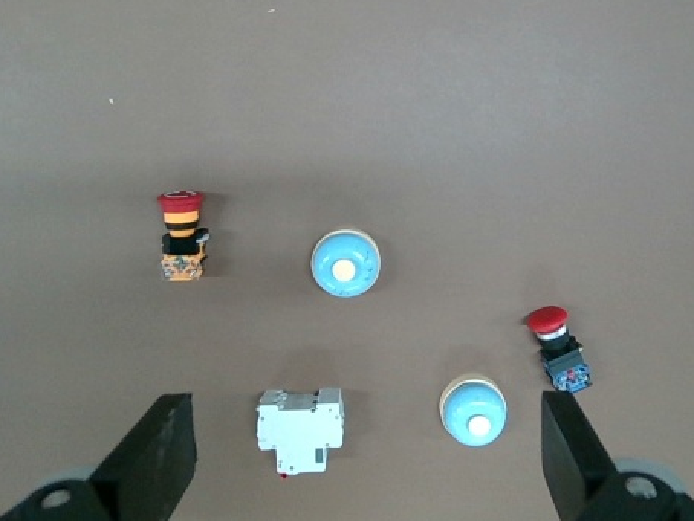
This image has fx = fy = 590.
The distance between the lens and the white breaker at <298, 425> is 53.8 centimeters.
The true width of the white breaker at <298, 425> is 7.8 centimeters.
